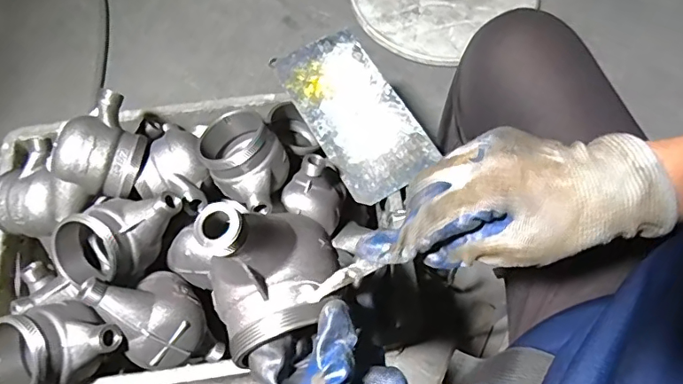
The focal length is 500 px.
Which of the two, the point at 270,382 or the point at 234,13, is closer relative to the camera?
the point at 270,382

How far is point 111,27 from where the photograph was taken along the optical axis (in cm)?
101.3

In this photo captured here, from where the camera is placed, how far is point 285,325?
28.3cm

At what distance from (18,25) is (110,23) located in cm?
19.4

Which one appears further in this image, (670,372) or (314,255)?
(314,255)

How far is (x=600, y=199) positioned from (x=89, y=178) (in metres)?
0.477

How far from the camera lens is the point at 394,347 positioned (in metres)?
0.763

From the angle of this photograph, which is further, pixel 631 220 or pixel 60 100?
pixel 60 100

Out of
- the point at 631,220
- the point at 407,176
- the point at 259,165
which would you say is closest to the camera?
the point at 631,220

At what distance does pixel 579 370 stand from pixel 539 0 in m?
0.967

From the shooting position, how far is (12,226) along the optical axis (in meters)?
0.559

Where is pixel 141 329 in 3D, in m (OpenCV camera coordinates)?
(-0.192, 0.132, 0.481)

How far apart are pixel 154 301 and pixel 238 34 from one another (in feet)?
2.269

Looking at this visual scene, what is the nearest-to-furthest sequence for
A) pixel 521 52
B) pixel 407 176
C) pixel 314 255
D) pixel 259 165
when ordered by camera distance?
pixel 314 255, pixel 521 52, pixel 259 165, pixel 407 176

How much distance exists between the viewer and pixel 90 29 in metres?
1.011

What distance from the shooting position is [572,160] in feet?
0.873

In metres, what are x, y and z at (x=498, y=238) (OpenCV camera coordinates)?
(0.086, 0.025, 0.269)

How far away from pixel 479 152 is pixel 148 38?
36.29 inches

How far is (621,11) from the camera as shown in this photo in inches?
40.07

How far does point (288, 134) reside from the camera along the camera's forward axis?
673 mm

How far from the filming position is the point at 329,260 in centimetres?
30.9

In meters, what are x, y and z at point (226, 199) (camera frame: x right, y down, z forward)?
(-0.131, 0.008, 0.568)

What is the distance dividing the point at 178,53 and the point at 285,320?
849 mm
